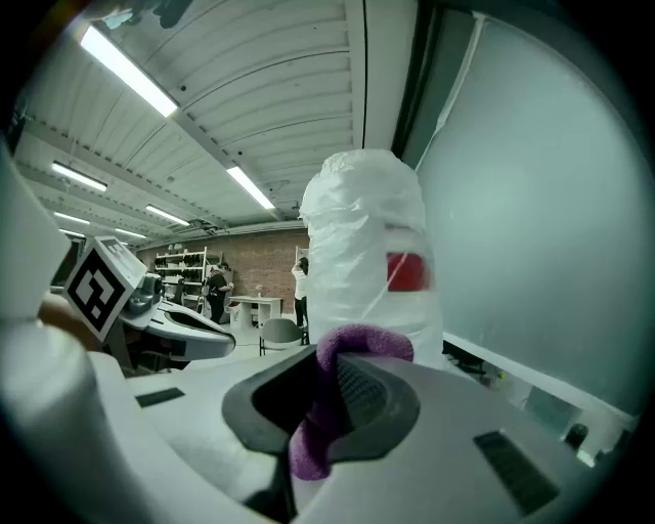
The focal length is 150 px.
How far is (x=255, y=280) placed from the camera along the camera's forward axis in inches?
142.74

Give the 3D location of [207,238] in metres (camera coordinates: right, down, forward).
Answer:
(-3.628, -0.879, 3.918)

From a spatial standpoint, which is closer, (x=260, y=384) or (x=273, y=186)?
(x=260, y=384)

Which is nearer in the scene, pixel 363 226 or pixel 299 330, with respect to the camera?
pixel 363 226

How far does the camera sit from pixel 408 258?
0.625ft

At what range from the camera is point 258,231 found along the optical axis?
146.92 inches

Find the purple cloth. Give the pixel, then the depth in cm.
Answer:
(324, 404), 9.1 cm

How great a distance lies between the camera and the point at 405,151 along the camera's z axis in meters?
1.317

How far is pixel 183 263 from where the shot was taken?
133.97 inches

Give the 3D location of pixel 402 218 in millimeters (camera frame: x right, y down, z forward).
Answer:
(99, -66, 190)

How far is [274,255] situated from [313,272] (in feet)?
11.954

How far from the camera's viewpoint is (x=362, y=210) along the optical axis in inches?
7.47

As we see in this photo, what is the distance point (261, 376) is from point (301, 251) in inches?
130.95

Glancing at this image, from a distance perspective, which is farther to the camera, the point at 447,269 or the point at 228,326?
the point at 228,326

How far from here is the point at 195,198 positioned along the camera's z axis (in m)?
2.491

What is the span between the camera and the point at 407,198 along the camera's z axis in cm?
19.4

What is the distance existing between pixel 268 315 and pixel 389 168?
3.379 m

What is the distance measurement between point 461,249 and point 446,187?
37.0 cm
